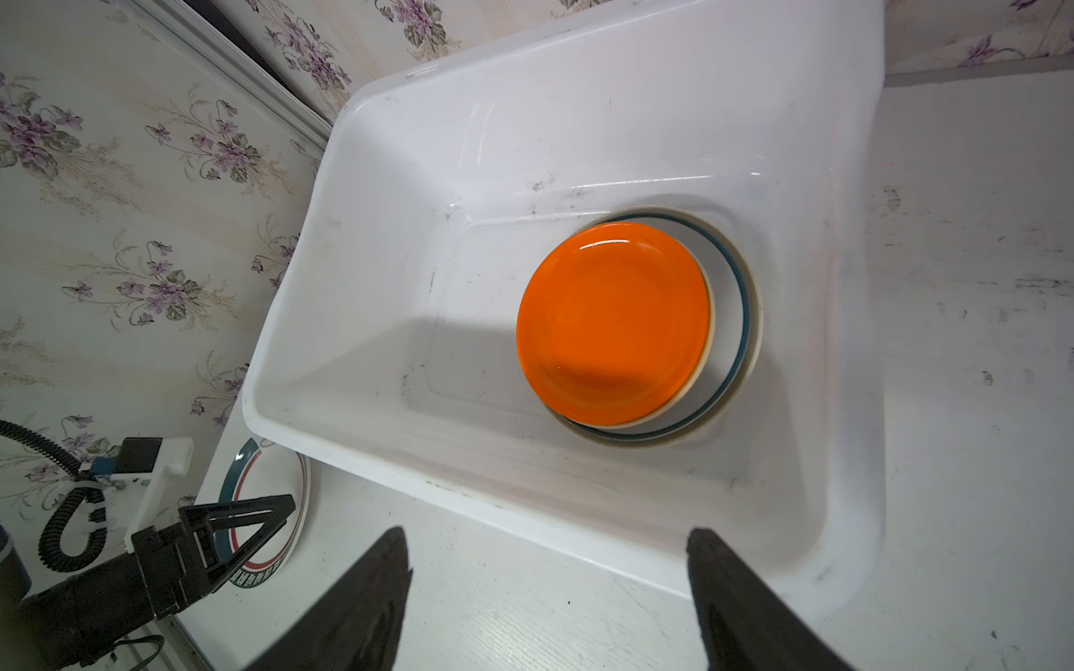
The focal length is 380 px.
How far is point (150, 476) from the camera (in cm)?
33.3
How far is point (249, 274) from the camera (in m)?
0.632
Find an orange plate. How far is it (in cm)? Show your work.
Pixel: (613, 322)
Opposite edges: (562, 415), (668, 235)
Size in the image = √((668 - 562)² + (415 - 235)²) = 209 px
Physical size ≈ 14.8 cm
Distance from the camera = focal length × physical size / size in the image = 380 × 14.8 / 209 = 26.9 cm
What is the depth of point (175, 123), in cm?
52.8
